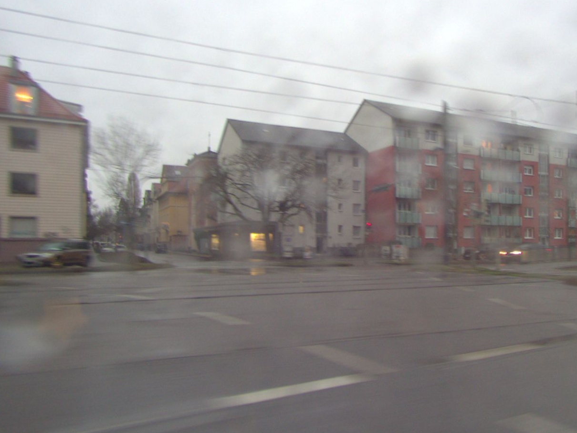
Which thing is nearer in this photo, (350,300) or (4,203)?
(350,300)

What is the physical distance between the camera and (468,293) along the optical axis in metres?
11.0

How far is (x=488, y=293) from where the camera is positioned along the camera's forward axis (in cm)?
1101

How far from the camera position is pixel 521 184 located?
57.8 metres

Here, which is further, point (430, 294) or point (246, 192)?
point (246, 192)

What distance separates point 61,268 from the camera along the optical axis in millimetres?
24476

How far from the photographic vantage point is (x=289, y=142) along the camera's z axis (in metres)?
51.9

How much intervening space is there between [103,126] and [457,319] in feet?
86.7

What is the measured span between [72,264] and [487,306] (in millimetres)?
21963

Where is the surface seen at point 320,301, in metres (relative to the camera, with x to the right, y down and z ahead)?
(0.70, 1.74, 9.90)

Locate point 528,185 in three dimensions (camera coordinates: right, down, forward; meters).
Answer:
(31.24, -3.90, 58.79)

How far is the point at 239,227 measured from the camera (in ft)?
163

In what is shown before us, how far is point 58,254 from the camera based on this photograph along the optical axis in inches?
1025

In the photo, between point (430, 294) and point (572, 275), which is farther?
point (572, 275)

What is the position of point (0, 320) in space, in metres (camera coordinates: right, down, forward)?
(-4.38, 1.54, 7.58)

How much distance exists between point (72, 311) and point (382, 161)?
45.8 metres

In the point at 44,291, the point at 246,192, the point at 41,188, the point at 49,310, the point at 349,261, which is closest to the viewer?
the point at 49,310

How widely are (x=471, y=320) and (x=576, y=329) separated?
5.47 ft

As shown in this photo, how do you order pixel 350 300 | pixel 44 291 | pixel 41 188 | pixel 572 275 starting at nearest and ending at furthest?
pixel 350 300, pixel 44 291, pixel 572 275, pixel 41 188

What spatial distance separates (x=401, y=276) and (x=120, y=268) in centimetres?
1640

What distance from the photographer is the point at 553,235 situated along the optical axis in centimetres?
5984

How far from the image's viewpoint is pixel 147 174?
1125 inches

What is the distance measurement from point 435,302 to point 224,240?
4706cm
